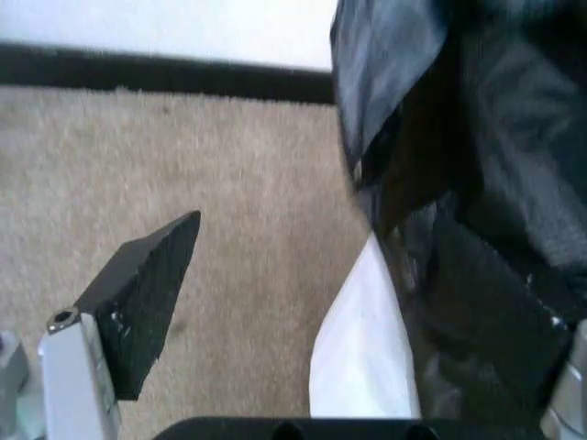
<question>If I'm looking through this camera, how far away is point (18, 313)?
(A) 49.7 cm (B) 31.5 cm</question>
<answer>B</answer>
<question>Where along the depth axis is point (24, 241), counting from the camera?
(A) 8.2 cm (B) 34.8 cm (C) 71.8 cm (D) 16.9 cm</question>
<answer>B</answer>
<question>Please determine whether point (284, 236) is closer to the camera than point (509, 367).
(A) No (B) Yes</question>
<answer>A</answer>
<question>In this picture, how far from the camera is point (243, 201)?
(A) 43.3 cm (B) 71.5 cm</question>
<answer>A</answer>
